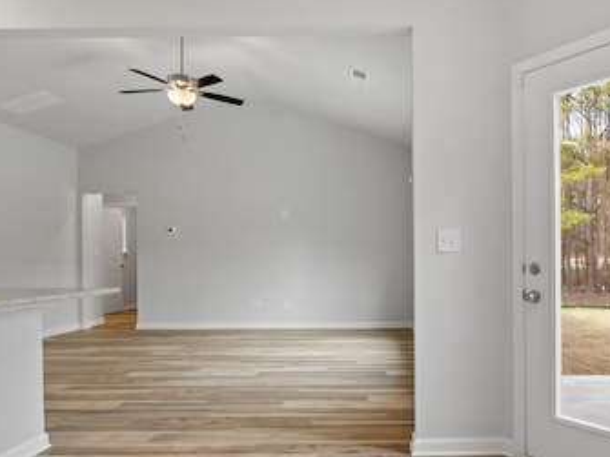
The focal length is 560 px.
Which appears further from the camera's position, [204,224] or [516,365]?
[204,224]

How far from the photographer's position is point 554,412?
100 inches

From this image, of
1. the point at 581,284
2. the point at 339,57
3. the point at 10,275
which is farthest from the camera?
the point at 10,275

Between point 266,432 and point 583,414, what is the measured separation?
1882 mm

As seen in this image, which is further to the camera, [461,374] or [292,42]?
[292,42]

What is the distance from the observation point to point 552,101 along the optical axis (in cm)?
261

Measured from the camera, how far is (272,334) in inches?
315

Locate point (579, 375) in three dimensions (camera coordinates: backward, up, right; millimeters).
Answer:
(-2479, -706, 1317)

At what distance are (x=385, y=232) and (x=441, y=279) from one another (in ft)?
18.1

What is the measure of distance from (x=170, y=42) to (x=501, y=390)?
5.06m

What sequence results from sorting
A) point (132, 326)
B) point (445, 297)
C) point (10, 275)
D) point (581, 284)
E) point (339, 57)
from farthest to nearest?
point (132, 326), point (10, 275), point (339, 57), point (445, 297), point (581, 284)

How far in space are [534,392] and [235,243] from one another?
6.51m

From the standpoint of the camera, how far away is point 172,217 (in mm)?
8941

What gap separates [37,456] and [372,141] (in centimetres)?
640

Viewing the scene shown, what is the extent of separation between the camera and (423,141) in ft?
9.80

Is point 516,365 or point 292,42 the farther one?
point 292,42

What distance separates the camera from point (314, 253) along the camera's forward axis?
855 cm

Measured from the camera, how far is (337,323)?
8.41m

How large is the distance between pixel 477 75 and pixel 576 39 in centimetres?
54

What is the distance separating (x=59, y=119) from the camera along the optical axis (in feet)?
26.1

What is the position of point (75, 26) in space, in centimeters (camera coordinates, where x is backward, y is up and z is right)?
(-333, 108, -121)

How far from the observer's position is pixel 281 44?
605cm

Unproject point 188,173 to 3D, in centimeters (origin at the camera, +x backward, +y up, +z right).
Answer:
(-895, 81, -171)
